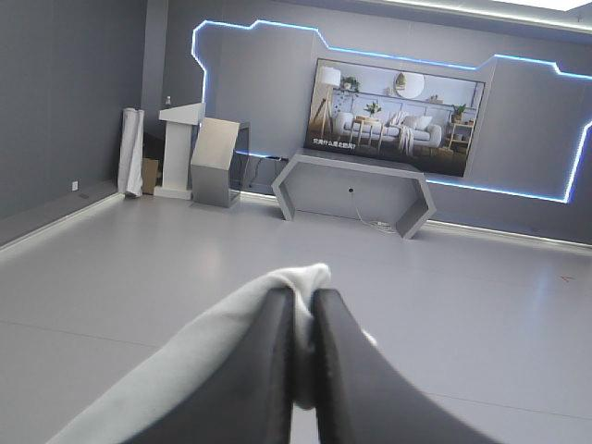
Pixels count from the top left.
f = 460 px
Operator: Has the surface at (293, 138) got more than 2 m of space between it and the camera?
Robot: Yes
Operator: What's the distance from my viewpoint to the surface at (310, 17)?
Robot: Looks like 4.51 m.
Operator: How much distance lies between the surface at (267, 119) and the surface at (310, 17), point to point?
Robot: approx 1.08 m
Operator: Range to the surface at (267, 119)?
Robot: Approximately 4.71 m.
